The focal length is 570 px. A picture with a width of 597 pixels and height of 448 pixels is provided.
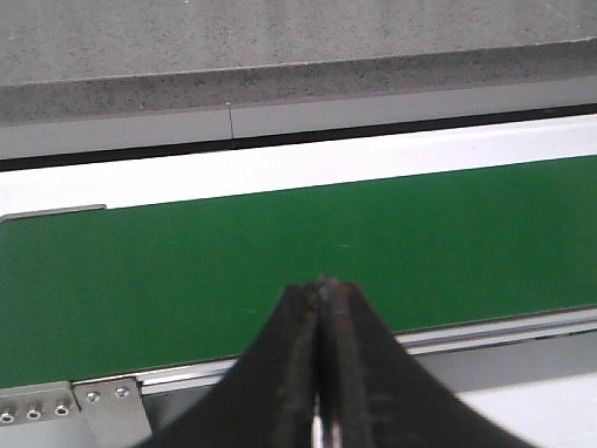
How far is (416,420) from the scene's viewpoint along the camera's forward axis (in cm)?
7.0

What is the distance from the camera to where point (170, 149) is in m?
0.617

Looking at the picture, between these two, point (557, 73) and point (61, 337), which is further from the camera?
point (557, 73)

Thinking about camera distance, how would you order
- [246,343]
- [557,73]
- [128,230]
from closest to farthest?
1. [246,343]
2. [128,230]
3. [557,73]

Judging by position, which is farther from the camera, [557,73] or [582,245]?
[557,73]

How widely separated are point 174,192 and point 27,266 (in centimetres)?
18.6

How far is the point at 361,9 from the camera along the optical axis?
2.132 feet

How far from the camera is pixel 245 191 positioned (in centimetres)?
56.1

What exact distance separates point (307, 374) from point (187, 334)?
0.271m

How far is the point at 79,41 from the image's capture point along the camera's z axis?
604 mm

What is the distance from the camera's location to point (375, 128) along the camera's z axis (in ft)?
2.072

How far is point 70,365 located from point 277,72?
0.336 metres

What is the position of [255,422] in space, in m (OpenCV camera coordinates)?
(-0.005, 0.024, 0.070)

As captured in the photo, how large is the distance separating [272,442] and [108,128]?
57.0 cm

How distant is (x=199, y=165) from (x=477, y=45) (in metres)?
0.310

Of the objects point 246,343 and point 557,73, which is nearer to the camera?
point 246,343

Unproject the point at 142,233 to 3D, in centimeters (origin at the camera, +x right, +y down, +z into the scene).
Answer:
(-11.2, 0.7, 41.7)

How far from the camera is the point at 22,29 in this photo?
0.631 meters

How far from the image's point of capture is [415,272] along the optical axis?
0.377 meters

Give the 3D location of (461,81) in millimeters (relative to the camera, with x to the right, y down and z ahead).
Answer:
(170, -149, 591)

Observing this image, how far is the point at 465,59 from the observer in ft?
1.881

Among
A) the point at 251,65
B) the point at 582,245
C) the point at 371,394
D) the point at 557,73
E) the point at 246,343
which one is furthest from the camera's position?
the point at 557,73

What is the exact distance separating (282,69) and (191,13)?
0.173 meters
